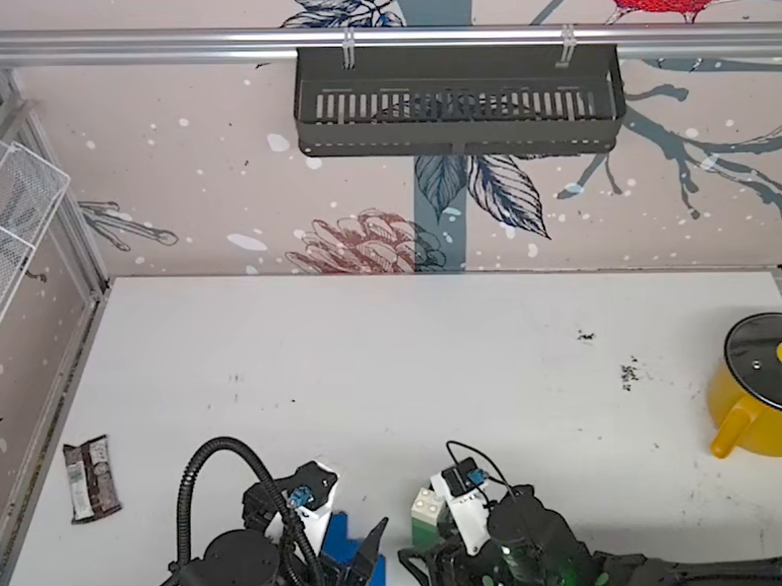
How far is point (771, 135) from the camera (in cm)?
107.6
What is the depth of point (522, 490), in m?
0.710
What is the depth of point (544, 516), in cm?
66.6
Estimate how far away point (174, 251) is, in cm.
123.1
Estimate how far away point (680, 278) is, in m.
1.227
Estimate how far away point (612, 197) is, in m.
1.171
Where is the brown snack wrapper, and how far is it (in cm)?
(93, 491), 96.8 cm
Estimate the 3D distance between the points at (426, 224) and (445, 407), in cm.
31.9
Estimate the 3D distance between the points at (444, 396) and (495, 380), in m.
0.082
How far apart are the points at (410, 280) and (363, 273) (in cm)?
8.4
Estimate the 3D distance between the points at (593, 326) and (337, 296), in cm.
42.5
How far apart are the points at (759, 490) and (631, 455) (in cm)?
17.5
